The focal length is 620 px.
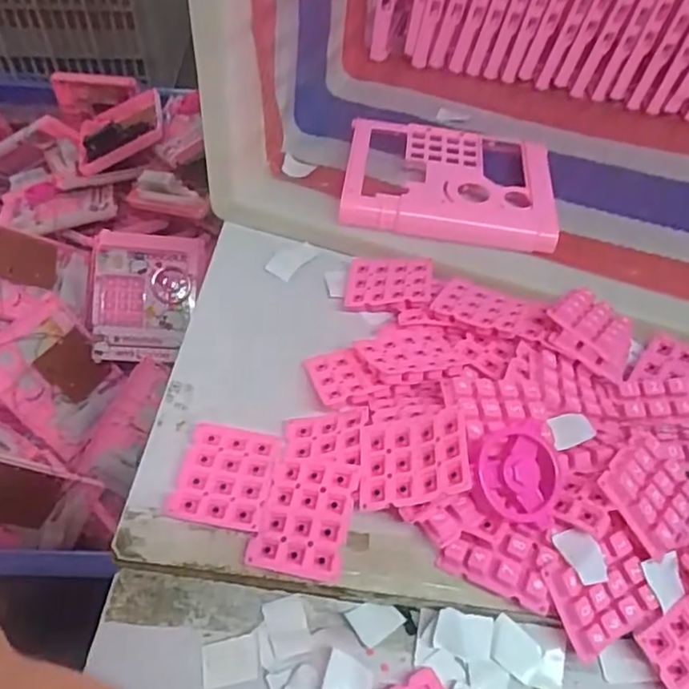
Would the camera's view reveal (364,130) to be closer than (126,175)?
Yes

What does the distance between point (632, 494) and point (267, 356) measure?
0.766 feet

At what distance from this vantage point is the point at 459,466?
1.013 ft

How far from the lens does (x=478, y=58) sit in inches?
24.54

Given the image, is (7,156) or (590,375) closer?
(590,375)

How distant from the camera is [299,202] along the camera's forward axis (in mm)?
483

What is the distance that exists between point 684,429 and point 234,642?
281 millimetres

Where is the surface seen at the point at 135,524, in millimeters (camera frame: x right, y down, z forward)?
(-111, 96, 332)

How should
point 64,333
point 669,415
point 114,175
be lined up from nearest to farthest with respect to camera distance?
point 669,415 → point 64,333 → point 114,175

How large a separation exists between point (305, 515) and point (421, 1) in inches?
20.18

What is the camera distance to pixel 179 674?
0.301 meters

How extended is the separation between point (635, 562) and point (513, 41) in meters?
0.497

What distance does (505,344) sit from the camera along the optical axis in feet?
1.352

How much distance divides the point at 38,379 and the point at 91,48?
1.233 m

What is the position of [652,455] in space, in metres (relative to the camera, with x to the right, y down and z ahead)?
(0.170, 0.061, 0.345)

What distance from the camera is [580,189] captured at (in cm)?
52.4

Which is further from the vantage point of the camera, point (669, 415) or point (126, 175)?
point (126, 175)

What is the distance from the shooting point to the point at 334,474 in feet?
1.090

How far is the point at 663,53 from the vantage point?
1.871 ft

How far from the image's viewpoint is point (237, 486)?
0.343 meters

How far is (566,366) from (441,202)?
15.5 centimetres

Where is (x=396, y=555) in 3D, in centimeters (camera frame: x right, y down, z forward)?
(2.8, 11.3, 33.3)

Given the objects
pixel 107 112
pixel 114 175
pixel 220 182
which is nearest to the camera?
pixel 220 182
